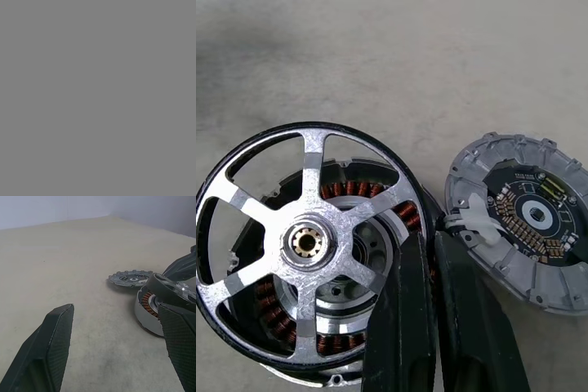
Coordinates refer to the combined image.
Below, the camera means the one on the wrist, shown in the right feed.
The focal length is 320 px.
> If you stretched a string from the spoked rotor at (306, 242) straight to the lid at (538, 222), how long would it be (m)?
That's roughly 0.095 m.
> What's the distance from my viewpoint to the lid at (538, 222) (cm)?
About 13.5 cm from the camera.
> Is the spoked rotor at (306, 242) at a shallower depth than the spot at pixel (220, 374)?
Yes.
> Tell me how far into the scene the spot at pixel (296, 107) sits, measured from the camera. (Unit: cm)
Approximately 20.1 cm.
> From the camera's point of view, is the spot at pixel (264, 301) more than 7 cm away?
Yes.
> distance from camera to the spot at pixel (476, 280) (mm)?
The camera is 74 mm from the spot at pixel (476, 280).
